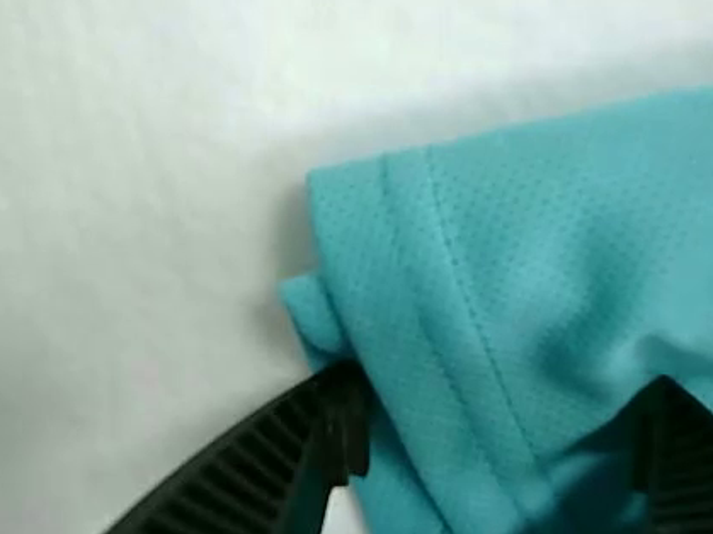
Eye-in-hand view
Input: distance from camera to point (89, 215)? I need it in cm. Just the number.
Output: 12
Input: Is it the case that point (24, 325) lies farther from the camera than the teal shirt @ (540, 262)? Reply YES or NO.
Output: YES
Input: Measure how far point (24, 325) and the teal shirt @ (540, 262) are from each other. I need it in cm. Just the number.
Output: 8
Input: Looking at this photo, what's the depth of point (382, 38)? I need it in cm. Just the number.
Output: 12
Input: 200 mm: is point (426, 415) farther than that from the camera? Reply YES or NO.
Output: NO
